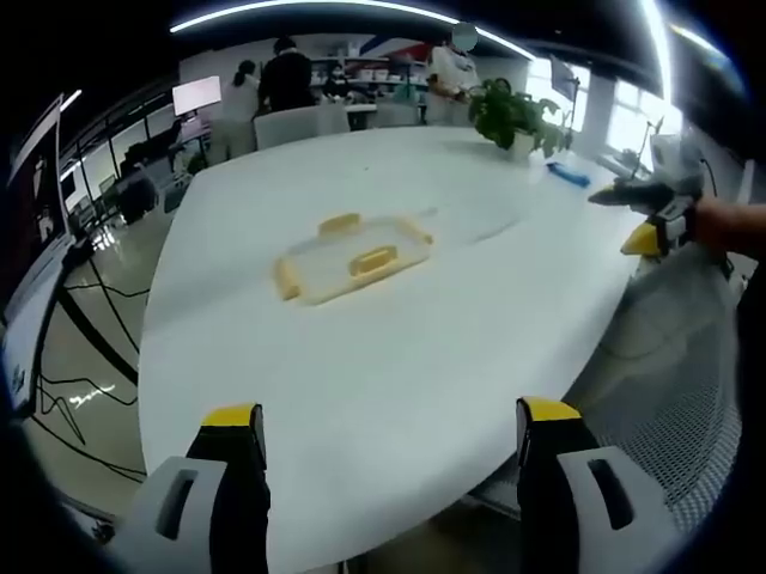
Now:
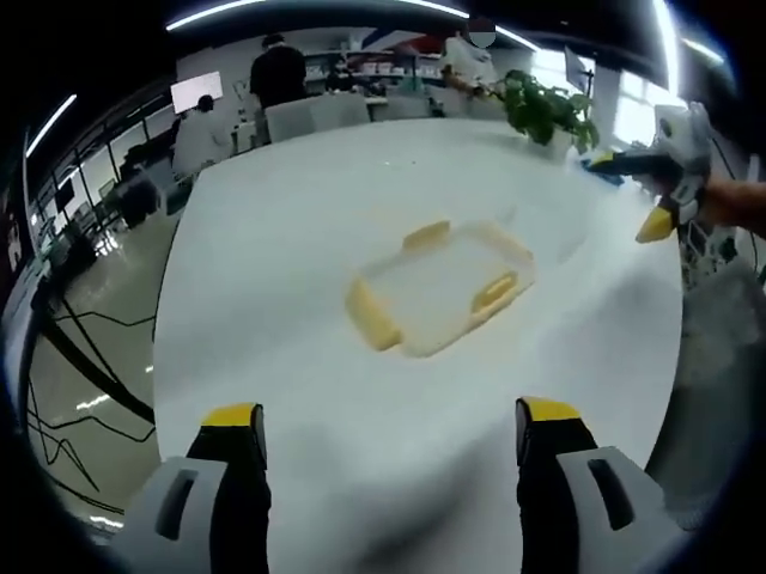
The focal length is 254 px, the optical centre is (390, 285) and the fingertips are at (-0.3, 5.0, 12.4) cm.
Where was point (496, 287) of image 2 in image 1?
[371, 257]
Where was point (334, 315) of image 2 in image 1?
[263, 279]
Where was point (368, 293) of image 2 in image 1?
[286, 264]
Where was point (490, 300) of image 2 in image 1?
[369, 268]
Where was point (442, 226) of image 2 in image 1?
[353, 217]
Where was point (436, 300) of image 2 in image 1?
[334, 270]
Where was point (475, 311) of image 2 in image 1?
[354, 274]
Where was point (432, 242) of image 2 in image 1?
[347, 230]
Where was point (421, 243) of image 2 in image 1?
[337, 230]
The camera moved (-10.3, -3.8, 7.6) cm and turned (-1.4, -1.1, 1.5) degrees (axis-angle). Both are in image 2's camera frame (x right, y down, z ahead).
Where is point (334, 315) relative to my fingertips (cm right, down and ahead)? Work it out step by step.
Match in image 1: (263, 279)
Lens distortion: too large to triangulate
Depth by eye ≈ 21.7 cm
Right of the camera = (x − centre x) × depth ÷ focal length = (334 − 390) × 21.7 ÷ 254 = -4.8 cm
Down from the camera = (y − centre y) × depth ÷ focal length = (315 − 285) × 21.7 ÷ 254 = 2.6 cm
Offset = (right, down, depth) − fingertips = (-4.8, 2.6, 21.7) − (-0.3, 5.0, 12.4) = (-4.5, -2.4, 9.3) cm
Would the fingertips close on that exact spot? no
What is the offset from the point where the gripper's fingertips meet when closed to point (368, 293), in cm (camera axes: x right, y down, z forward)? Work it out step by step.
Match in image 1: (286, 264)
Lens distortion: too large to triangulate
Depth by eye ≈ 22.3 cm
Right of the camera = (x − centre x) × depth ÷ focal length = (368 − 390) × 22.3 ÷ 254 = -1.9 cm
Down from the camera = (y − centre y) × depth ÷ focal length = (293 − 285) × 22.3 ÷ 254 = 0.7 cm
Offset = (right, down, depth) − fingertips = (-1.9, 0.7, 22.3) − (-0.3, 5.0, 12.4) = (-1.6, -4.3, 9.9) cm
Would the fingertips close on that exact spot? no
